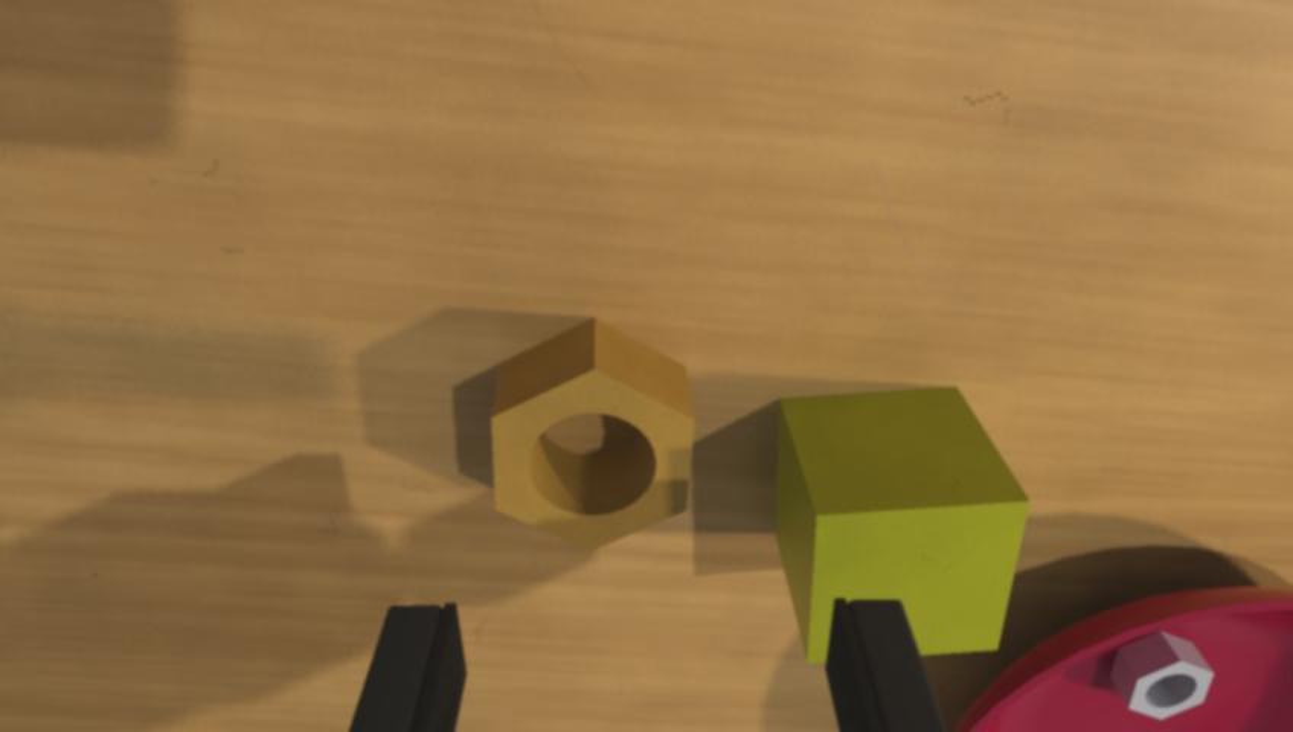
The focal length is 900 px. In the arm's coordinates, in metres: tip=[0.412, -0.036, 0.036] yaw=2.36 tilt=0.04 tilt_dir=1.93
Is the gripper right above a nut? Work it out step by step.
Nut: pixel (592, 482)
Where the gripper would land: (631, 398)
Error right in the picture ≈ -0.009 m
Error up in the picture ≈ -0.015 m
Picture right, in the arm's axes = (cos(yaw), sin(yaw)) = (cos(2.36), sin(2.36)) = (-0.710, 0.704)
Picture up, in the arm's axes = (-sin(yaw), cos(yaw)) = (-0.704, -0.710)
Move = error right · picture right + error up · picture up = -0.009 · (-0.710, 0.704) + (-0.015) · (-0.704, -0.710) = (0.017, 0.004) m
New position = tip + move = (0.412, -0.036) + (0.017, 0.004) = (0.429, -0.032) m
Distance to move = √(0.017² + 0.004²) = 0.017 m
Lined up (within 0.02 m)? 0.017 < 0.02, so yes
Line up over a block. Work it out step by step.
Block: pixel (897, 514)
Where the gripper would land: (631, 398)
Error right in the picture ≈ 0.047 m
Error up in the picture ≈ -0.002 m
Picture right, in the arm's axes = (cos(yaw), sin(yaw)) = (cos(2.36), sin(2.36)) = (-0.710, 0.704)
Picture up, in the arm's axes = (-sin(yaw), cos(yaw)) = (-0.704, -0.710)
Move = error right · picture right + error up · picture up = 0.047 · (-0.710, 0.704) + (-0.002) · (-0.704, -0.710) = (-0.032, 0.035) m
New position = tip + move = (0.412, -0.036) + (-0.032, 0.035) = (0.380, -0.001) m
Distance to move = √((-0.032)² + 0.035²) = 0.047 m
Already lined up (within 0.02 m)? 0.047 ≥ 0.02, so no
